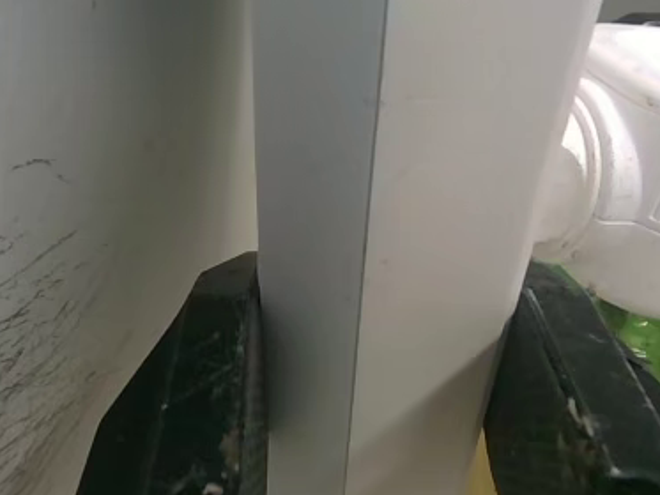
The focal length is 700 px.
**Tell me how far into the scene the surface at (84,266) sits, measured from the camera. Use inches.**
Approximately 3.8 inches.

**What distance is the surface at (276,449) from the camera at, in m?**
Approximately 0.090 metres.

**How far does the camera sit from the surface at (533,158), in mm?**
Approximately 66 millimetres.

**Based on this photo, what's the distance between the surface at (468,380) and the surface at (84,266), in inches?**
Approximately 2.1 inches.

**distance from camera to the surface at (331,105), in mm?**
Approximately 62 millimetres.

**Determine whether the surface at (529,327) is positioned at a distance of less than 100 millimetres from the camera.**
Yes.

